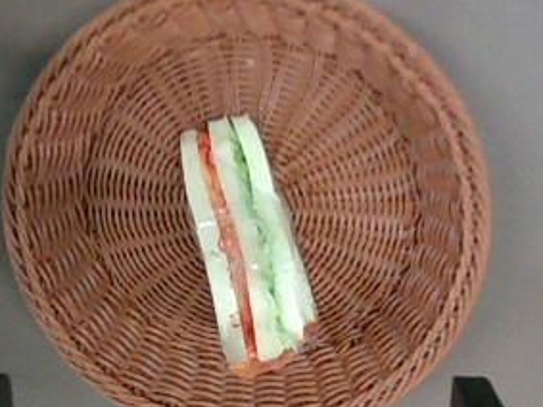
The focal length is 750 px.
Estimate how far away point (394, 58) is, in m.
0.414
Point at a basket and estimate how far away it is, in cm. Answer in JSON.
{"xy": [371, 139], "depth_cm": 46.8}
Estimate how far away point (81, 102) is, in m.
0.461
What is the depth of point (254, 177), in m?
0.434
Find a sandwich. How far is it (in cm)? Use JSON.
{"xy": [242, 225], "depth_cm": 41.7}
